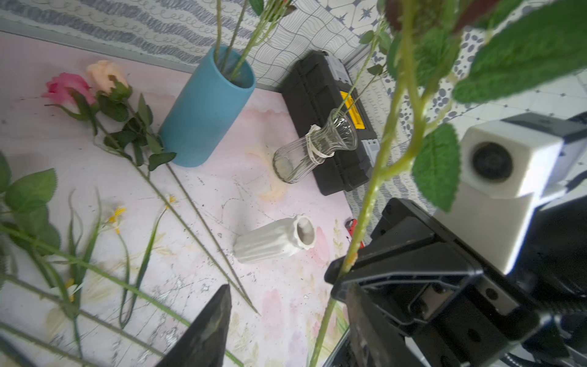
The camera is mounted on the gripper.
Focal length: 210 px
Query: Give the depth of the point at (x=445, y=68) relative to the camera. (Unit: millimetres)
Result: 73 mm.
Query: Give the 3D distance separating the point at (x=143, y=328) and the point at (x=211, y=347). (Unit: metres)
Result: 0.313 m.
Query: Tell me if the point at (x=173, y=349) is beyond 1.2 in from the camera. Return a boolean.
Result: True
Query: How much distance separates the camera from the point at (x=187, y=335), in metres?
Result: 0.066 m.
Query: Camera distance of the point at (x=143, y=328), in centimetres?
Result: 28.9 cm.
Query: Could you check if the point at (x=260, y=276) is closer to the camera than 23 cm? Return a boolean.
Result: False
